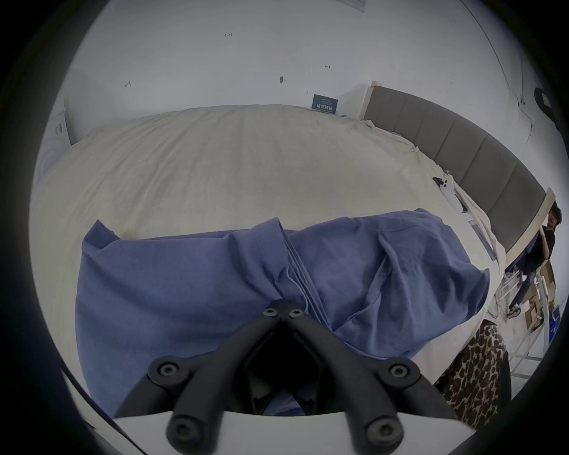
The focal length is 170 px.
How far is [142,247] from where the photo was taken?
11.2 cm

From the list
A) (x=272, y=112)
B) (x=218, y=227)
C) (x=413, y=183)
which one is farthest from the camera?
(x=272, y=112)

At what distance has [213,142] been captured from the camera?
11.68 inches

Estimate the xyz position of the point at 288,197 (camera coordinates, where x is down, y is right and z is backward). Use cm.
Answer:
(-3.9, 0.5, -21.3)

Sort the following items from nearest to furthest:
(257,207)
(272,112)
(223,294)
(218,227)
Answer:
(223,294), (218,227), (257,207), (272,112)

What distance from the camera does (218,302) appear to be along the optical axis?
0.108 metres

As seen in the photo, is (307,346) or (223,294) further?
(223,294)

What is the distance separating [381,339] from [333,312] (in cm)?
4.9

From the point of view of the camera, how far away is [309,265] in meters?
0.136

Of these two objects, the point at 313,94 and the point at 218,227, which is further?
the point at 313,94

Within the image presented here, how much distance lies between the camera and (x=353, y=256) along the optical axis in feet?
0.468

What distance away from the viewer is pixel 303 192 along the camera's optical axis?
0.226 meters

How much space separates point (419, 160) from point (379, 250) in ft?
1.983

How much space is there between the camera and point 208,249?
0.125m

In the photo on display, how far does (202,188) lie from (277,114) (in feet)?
1.789

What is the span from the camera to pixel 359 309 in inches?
4.78

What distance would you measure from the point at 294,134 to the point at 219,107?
0.531 metres

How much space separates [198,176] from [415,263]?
0.932 ft

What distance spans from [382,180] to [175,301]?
379mm

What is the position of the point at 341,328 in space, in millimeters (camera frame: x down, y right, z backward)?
(79, 45, -112)

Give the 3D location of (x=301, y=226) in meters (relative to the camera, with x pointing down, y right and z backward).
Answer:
(-0.002, 0.018, -0.185)

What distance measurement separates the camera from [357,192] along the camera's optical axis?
25.4 cm

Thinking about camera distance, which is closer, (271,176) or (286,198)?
(286,198)
